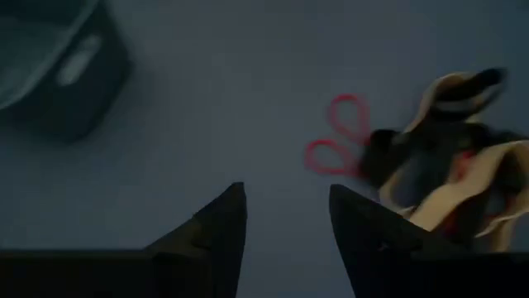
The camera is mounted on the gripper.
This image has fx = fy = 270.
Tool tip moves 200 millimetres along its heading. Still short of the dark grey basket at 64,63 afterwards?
no
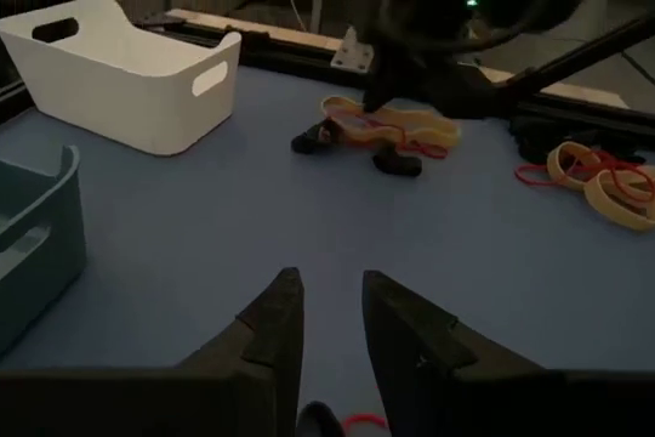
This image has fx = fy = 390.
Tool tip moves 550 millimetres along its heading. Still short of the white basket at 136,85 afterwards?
no
